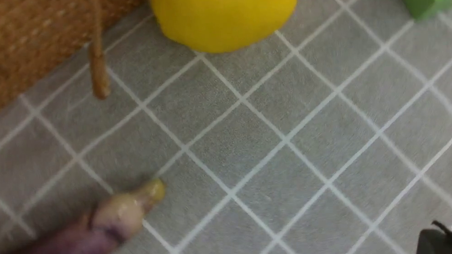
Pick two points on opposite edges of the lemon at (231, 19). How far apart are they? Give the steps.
Real span ≈ 7.4 cm
Edge pixels: (157, 19), (286, 19)
Span in the image = 286 - 157 = 129 px
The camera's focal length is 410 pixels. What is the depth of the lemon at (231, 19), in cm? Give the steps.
Distance = focal length * real span / span in the image = 410 * 7.4 / 129 = 23.5 cm
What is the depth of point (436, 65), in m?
0.282
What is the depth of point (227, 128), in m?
0.263
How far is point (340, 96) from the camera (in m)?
0.272
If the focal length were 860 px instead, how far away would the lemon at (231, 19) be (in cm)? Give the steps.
Distance = focal length * real span / span in the image = 860 * 7.4 / 129 = 49.3 cm
